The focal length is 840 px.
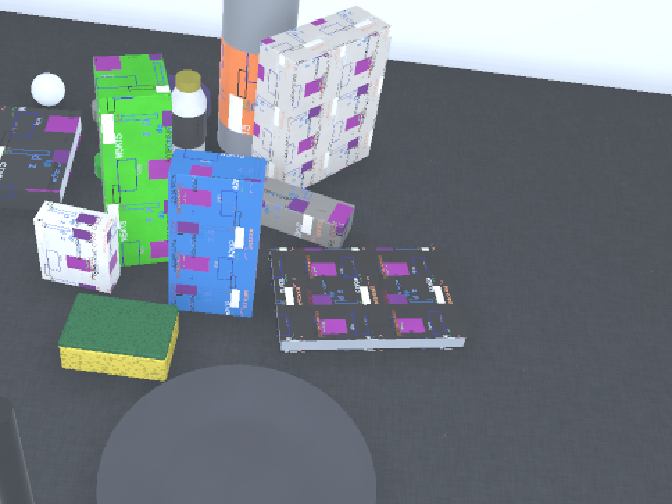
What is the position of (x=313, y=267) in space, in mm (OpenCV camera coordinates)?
(-25, 16, 916)

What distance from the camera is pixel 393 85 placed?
123.7cm

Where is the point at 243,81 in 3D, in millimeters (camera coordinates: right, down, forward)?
(-110, -202, 987)

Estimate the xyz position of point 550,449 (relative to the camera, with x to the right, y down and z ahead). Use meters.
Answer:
(0.202, 0.186, 0.810)

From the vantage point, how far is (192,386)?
0.79m

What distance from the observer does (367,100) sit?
1025 millimetres

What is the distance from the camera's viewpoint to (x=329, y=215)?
3.124ft

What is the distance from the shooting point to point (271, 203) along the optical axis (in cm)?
95.5

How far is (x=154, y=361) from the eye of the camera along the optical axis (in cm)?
78.4

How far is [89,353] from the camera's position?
0.78m

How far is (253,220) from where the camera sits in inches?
30.83

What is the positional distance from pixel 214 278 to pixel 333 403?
0.566 ft

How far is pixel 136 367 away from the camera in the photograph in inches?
31.14
